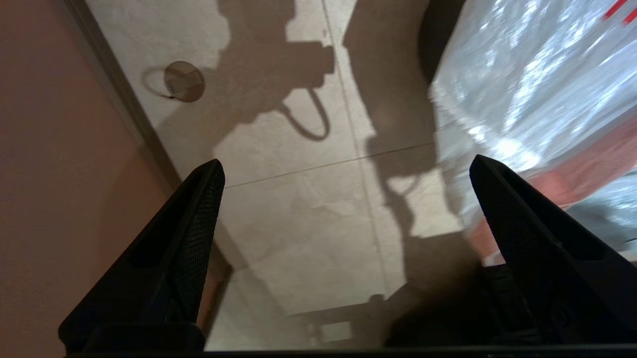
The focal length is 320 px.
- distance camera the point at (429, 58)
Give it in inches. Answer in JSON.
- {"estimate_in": 17.4}
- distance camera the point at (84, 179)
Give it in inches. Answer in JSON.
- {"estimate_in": 15.5}
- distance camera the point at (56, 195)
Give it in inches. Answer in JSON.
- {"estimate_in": 13.9}
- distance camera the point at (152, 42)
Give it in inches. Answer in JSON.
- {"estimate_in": 17.7}
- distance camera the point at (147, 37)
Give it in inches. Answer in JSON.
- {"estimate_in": 17.5}
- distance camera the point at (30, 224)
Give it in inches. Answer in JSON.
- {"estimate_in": 12.5}
